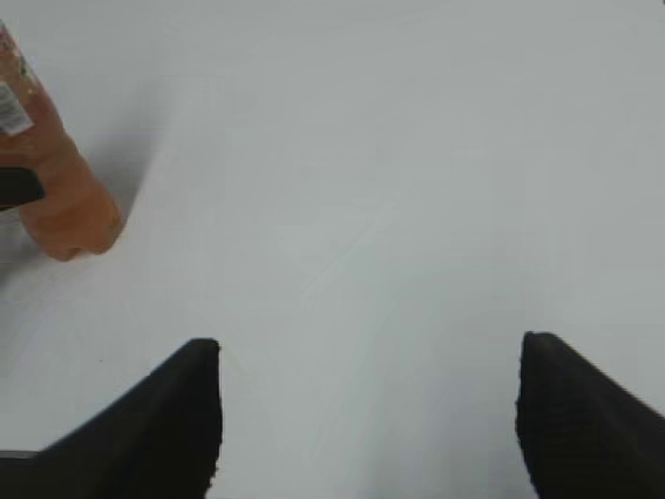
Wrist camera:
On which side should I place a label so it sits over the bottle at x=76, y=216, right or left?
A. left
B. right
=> A.
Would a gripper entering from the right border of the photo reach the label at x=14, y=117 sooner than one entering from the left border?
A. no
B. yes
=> A.
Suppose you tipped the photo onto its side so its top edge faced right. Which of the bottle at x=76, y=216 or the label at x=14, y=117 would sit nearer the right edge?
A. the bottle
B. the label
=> B.
